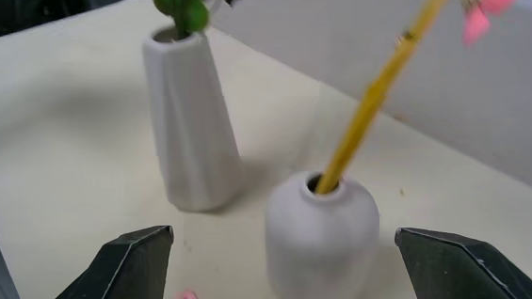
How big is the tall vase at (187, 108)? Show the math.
Physical span: about 14.2 cm
Edges: (168, 29), (211, 209)
Apparent span = sqrt((211 - 168)^2 + (209 - 29)^2) = 185 px
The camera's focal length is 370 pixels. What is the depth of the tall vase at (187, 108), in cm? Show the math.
Distance from the camera = focal length * physical span / apparent span = 370 * 14.2 / 185 = 28.4 cm
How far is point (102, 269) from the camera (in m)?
0.07
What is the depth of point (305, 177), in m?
0.22
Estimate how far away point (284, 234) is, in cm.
21.4
